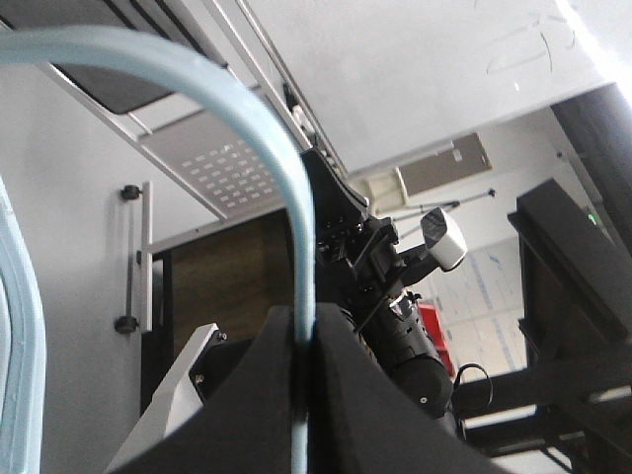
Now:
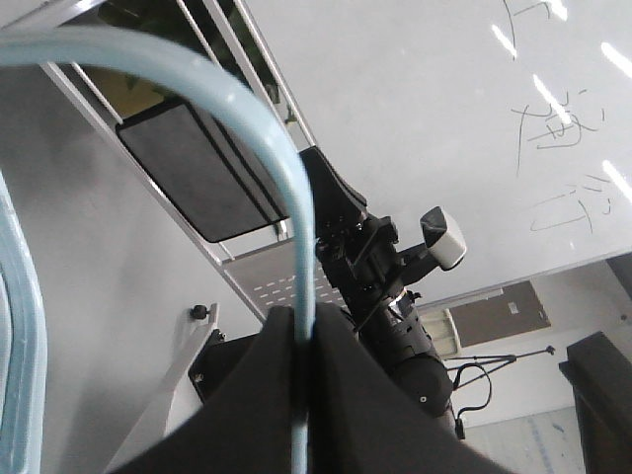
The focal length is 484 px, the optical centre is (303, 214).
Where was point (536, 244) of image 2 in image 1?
[491, 89]
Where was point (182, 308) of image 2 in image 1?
[109, 189]
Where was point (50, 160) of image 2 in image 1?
out of view
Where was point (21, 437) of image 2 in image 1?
moved
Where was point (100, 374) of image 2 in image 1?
hidden
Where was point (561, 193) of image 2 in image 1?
[522, 25]
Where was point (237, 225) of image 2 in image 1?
[145, 91]
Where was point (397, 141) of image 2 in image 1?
out of view
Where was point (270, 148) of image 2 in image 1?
moved
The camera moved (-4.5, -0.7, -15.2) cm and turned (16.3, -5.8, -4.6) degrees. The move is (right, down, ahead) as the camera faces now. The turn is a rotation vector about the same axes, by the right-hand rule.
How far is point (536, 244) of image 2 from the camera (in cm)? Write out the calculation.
Match in image 1: (491, 89)
Lens distortion: small
With the camera's turn undone = (491, 89) rotated by (-16.3, 5.8, 4.6) degrees = (548, 245)
Shift in x = 548 - 536 = 12 px
Pixels from centre = 548 - 303 = 245 px
Depth = (focal length × move right - pixels from centre × move ahead) / shift = (484 × (-4.5) - 245 × (-15.2)) / 12 = (-2178 - (-3724)) / 12 = 1546 / 12 = 128.8 cm
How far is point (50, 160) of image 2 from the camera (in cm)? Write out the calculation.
Match in image 1: out of view, so can't triangulate
Estimated depth ≈ 147.7 cm
